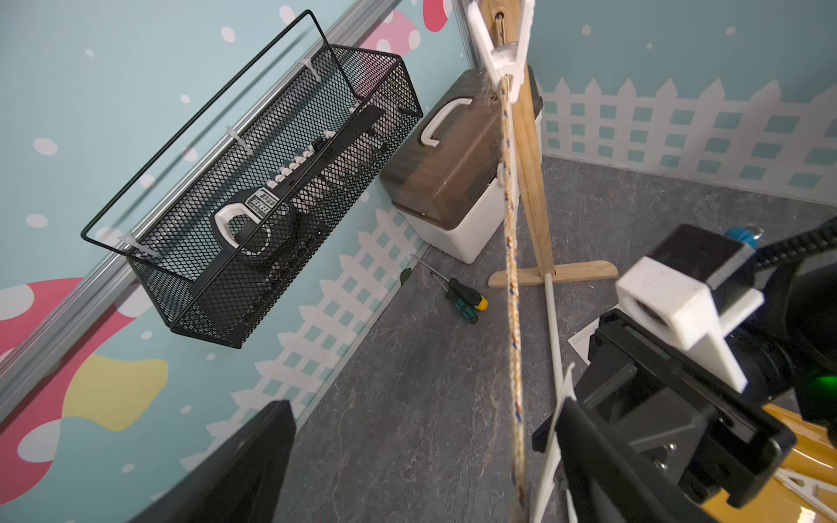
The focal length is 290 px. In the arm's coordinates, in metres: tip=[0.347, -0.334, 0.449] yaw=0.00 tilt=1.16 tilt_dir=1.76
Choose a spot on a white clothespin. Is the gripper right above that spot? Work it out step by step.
White clothespin: at (504, 59)
Spot straight below the gripper: (545, 473)
Gap right in the picture ≈ 0.058 m, after correcting for the viewing angle (in raw pixels, the point is left of the landing spot)
Gap up in the picture ≈ 0.165 m
Picture right, in the arm's axes = (cos(yaw), sin(yaw)) = (cos(0.00), sin(0.00)) = (1.000, 0.000)
Picture up, in the arm's axes = (-sin(yaw), cos(yaw)) = (0.000, 1.000)
Move = gap right × picture right + gap up × picture up = 0.058 × (1.000, 0.000) + 0.165 × (0.000, 1.000) = (0.058, 0.165) m
Goal = tip + move = (0.347, -0.334) + (0.058, 0.165) = (0.405, -0.169) m
Distance to move = √(0.058² + 0.165²) = 0.175 m
Lined up (within 0.02 m)? 0.175 ≥ 0.02, so no
